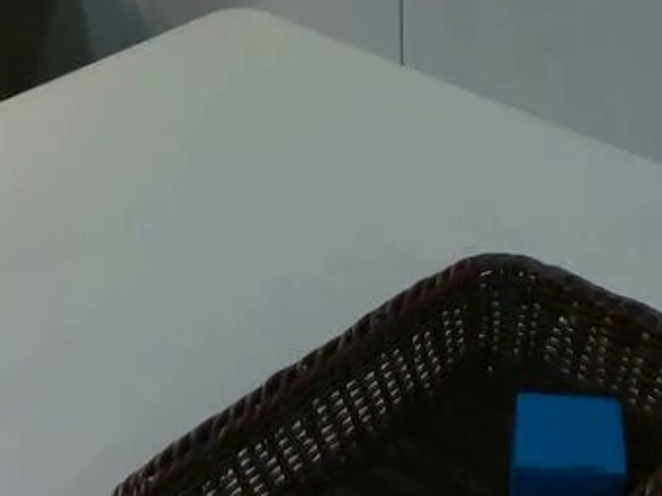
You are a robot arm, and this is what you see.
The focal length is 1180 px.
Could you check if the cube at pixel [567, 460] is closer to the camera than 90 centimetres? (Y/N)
Y.

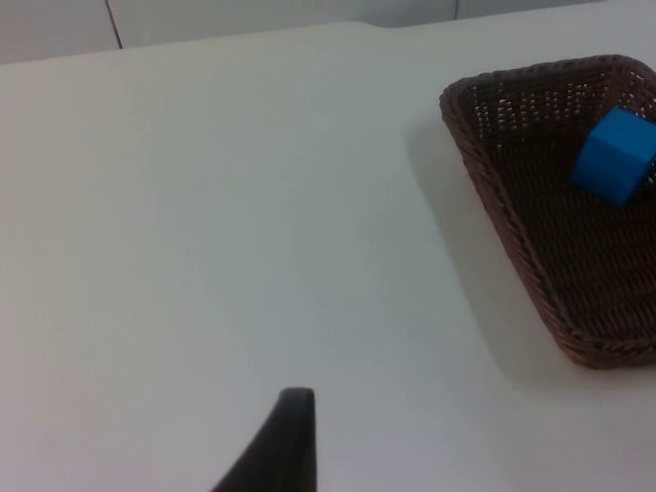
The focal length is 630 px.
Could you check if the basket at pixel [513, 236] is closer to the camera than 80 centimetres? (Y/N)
Y.

